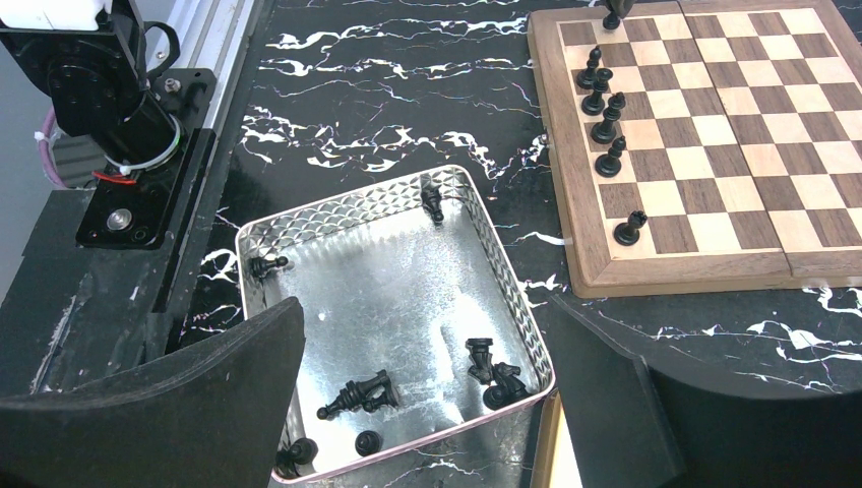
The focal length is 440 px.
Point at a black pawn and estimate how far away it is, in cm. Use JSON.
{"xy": [626, 233], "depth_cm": 31.1}
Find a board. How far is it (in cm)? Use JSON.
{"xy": [737, 71], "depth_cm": 38.1}
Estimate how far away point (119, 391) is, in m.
0.07
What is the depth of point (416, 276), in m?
0.33
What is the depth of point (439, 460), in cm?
28.2
